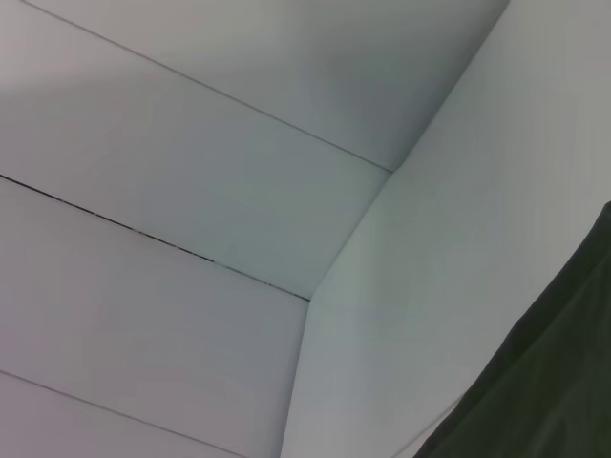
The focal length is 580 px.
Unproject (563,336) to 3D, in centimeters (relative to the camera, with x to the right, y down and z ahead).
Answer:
(18.6, 7.7, 43.0)

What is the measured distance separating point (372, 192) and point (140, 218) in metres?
0.477

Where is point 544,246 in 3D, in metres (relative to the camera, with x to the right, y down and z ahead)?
(0.204, 0.013, 0.510)

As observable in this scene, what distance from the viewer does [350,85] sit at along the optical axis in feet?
3.208

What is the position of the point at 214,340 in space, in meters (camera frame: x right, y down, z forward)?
(-0.194, 0.217, 1.156)

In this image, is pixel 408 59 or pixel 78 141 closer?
pixel 408 59

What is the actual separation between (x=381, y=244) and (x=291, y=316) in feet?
1.232

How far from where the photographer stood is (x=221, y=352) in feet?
3.767

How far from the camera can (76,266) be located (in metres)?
1.115

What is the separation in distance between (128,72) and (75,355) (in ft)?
1.641

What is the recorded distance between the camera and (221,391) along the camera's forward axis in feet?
3.612

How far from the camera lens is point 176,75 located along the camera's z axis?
991mm

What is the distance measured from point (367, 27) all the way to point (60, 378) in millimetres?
769

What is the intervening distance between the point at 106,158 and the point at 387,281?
59.8 centimetres

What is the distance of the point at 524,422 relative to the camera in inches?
17.06

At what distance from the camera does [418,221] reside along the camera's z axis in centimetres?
84.9

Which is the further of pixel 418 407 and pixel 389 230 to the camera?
pixel 389 230

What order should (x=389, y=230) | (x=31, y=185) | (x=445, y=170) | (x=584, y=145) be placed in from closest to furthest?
(x=584, y=145), (x=445, y=170), (x=389, y=230), (x=31, y=185)

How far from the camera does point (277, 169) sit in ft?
3.602

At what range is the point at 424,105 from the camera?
99.1 cm

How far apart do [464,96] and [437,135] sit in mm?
76

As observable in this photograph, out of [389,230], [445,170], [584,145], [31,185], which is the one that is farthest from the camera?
[31,185]

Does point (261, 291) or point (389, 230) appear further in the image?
point (261, 291)
